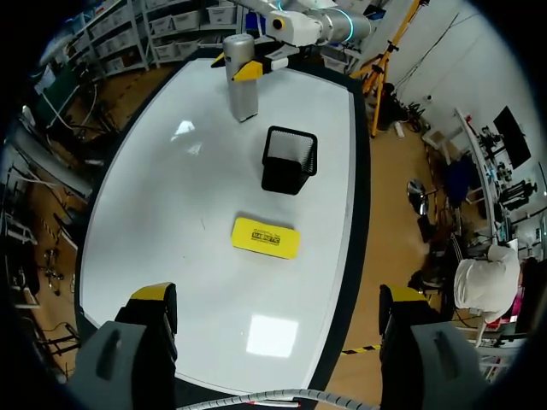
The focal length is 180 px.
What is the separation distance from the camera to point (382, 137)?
1.514m

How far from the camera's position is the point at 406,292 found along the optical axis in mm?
70

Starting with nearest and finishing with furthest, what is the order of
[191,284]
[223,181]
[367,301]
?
[191,284] → [223,181] → [367,301]

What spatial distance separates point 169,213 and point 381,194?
149.1cm

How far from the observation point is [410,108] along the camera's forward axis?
1.733 m

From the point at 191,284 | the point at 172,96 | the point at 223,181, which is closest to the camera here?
the point at 191,284

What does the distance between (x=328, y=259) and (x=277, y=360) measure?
224mm

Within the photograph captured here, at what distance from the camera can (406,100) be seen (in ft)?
5.606

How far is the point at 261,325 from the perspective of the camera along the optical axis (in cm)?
27.1

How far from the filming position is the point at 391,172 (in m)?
1.409

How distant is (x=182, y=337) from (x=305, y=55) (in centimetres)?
56.3

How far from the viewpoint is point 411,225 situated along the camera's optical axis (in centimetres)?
130.1

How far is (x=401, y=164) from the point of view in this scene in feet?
4.805

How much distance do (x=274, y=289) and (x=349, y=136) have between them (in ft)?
1.294

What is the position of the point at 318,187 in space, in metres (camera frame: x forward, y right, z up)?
(0.355, 0.081, 0.044)

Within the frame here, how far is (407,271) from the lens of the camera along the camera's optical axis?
1.180 m

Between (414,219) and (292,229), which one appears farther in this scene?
(414,219)

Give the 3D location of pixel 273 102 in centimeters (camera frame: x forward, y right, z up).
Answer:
(40.4, -1.0, 27.1)

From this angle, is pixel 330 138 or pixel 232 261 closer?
pixel 232 261

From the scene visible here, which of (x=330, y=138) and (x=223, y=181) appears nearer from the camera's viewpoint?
(x=223, y=181)

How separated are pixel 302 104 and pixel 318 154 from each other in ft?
0.530

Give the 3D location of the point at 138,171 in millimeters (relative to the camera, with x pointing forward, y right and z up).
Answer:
(308, -311, 85)

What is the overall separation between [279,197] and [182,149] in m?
0.237
